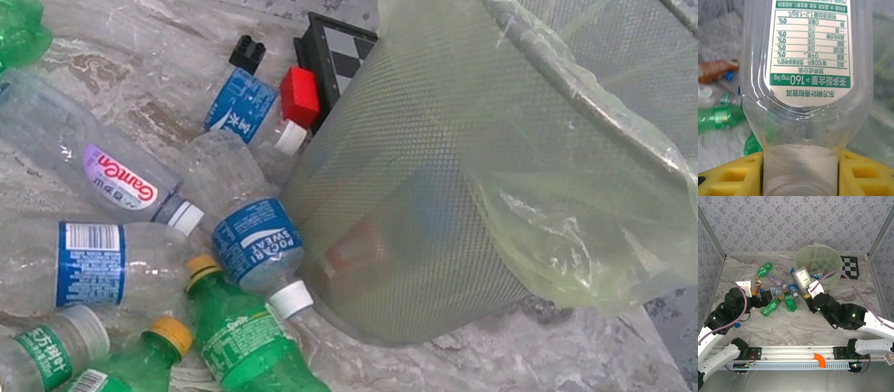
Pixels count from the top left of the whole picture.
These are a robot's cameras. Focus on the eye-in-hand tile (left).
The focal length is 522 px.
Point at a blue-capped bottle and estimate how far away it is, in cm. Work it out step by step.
Location: (76, 264)
Opposite edges: (58, 221), (58, 306)
Apparent span = 306 − 221 = 85 px
Actual span ≈ 5.5 cm
Depth = focal length × actual span ÷ apparent span = 522 × 5.5 ÷ 85 = 33.8 cm
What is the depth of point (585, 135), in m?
0.231
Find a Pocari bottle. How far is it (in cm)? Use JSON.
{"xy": [247, 237], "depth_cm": 39.6}
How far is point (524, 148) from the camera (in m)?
0.251
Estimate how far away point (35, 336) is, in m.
0.309
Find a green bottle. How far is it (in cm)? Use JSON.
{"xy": [261, 370], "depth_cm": 34.8}
